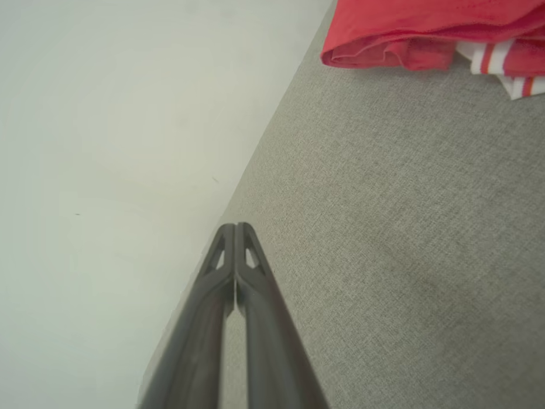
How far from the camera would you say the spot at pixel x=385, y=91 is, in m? Estimated at 0.245 m.
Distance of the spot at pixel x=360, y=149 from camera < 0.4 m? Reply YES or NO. YES
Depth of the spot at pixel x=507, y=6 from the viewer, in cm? 13.1 cm or so.
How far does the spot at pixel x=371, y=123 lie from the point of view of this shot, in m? The spot at pixel x=371, y=123 sits about 0.245 m away.
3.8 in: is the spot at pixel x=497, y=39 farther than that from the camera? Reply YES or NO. YES
